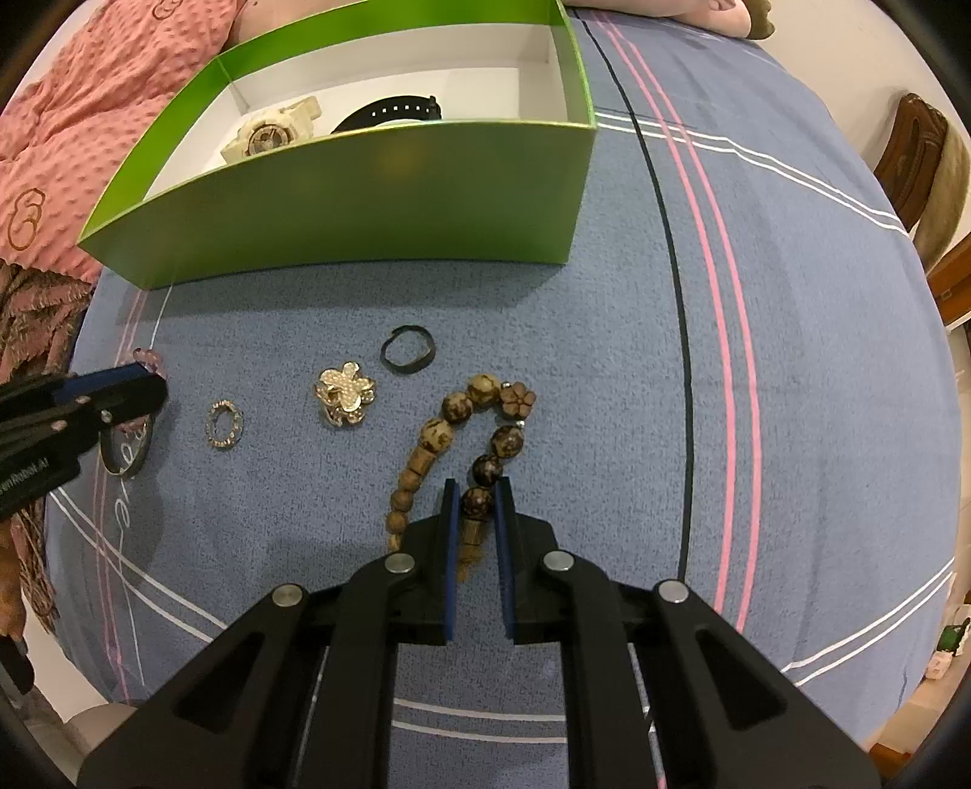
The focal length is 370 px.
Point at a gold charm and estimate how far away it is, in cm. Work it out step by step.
Pixel: (341, 390)
Endpoints: (336, 370), (360, 421)
Apparent span = √((360 - 336)² + (421 - 370)²) = 56 px
Real span ≈ 2.1 cm
Depth = focal length · real span / apparent span = 370 · 2.1 / 56 = 13.9 cm
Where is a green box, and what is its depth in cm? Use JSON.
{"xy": [466, 187], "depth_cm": 10.9}
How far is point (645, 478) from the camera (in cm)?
12.7
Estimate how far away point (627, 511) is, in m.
0.12
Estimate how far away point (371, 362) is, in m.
0.15
